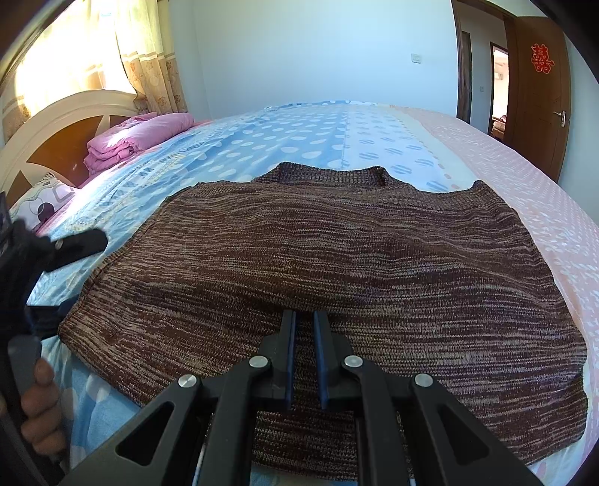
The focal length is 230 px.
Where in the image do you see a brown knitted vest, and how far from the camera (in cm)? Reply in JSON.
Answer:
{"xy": [337, 262], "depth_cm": 12.8}

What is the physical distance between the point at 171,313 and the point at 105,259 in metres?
0.132

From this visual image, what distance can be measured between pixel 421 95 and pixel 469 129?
55.93 inches

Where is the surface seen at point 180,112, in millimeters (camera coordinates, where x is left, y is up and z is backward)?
(983, 1178, -1384)

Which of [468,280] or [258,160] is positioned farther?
[258,160]

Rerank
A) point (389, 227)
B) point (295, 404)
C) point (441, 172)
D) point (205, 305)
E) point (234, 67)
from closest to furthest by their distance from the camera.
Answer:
point (295, 404) < point (205, 305) < point (389, 227) < point (441, 172) < point (234, 67)

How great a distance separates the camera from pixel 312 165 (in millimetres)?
295

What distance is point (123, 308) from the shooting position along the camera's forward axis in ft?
0.428

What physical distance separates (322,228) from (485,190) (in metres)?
0.186

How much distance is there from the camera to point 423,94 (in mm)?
1445

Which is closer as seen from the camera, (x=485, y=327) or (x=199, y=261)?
(x=485, y=327)

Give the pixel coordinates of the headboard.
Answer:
[64, 123]

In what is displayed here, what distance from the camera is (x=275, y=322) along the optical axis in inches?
4.36

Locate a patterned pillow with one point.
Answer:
(45,202)

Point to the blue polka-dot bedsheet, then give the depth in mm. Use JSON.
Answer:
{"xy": [262, 142], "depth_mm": 429}

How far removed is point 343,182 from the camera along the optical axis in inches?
9.04

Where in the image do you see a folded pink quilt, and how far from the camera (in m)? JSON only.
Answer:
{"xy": [139, 138], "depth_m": 0.732}

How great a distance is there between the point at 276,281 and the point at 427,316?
0.265ft

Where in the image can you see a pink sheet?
(524, 180)

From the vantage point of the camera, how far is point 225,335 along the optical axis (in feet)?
0.364

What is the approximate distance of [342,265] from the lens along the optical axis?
126mm

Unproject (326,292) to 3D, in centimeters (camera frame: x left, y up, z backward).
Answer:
(-1.2, -1.7, -11.5)

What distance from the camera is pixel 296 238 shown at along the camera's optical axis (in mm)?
144
